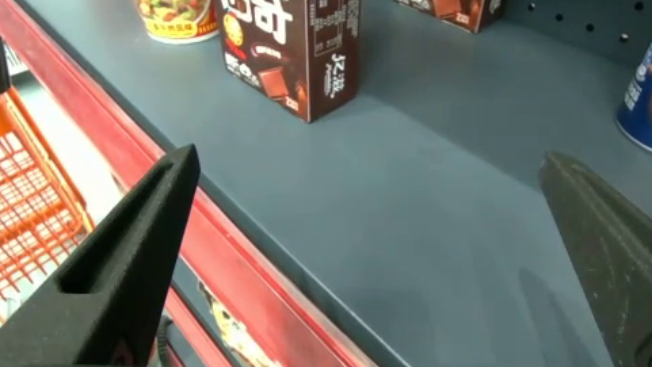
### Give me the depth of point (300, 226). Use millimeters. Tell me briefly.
The depth at point (300, 226) is 197 mm.

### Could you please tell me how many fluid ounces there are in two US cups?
There are 16 US fluid ounces in two US cups.

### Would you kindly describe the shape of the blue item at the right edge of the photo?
It appears to be cylindrical.

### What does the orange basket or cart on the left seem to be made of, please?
Orange plastic

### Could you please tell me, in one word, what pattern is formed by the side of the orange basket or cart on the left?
Grid

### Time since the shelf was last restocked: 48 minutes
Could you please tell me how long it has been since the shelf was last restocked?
It has been 48 minutes since the shelf was last restocked.

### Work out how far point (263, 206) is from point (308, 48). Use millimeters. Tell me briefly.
Straight-line distance, point (263, 206) to point (308, 48): 81 mm.

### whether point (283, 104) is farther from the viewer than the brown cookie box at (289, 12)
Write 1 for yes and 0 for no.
1

